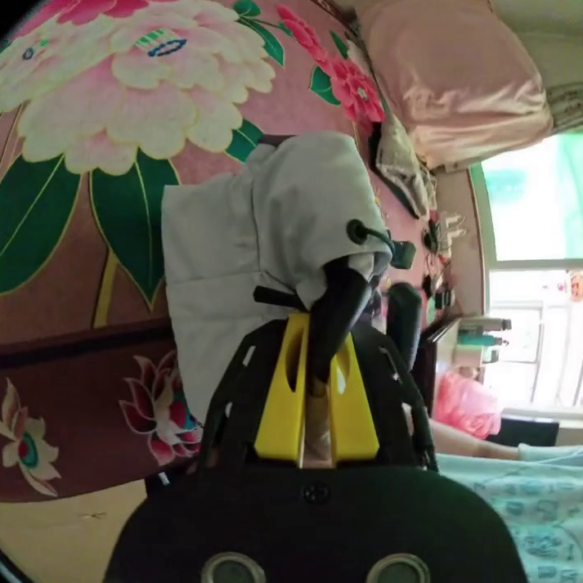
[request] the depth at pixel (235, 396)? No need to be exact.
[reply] ~8 centimeters
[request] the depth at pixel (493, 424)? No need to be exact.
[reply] ~65 centimeters
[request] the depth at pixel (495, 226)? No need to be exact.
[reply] ~116 centimeters
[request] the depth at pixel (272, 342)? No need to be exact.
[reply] ~10 centimeters
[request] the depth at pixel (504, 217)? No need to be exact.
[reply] ~111 centimeters
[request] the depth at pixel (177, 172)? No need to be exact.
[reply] ~31 centimeters
